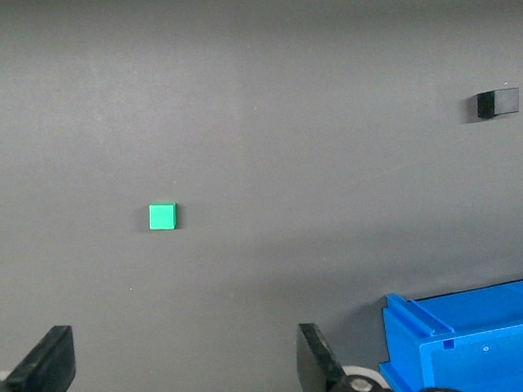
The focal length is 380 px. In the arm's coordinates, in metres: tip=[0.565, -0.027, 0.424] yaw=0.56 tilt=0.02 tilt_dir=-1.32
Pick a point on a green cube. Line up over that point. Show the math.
Green cube: pixel (162, 217)
Going straight down, the gripper lands at: (206, 217)
Error right in the picture ~ -0.064 m
Error up in the picture ~ 0.005 m
Picture right, in the arm's axes = (cos(yaw), sin(yaw)) = (cos(0.56), sin(0.56)) = (0.847, 0.531)
Picture up, in the arm's axes = (-sin(yaw), cos(yaw)) = (-0.531, 0.847)
Move = error right * picture right + error up * picture up = -0.064 * (0.847, 0.531) + 0.005 * (-0.531, 0.847) = (-0.057, -0.030) m
Goal = tip + move = (0.565, -0.027) + (-0.057, -0.030) = (0.508, -0.057) m
Length of the move = sqrt((-0.057)**2 + (-0.030)**2) = 0.064 m
Already lined up (within 0.02 m)? 0.064 >= 0.02, so no
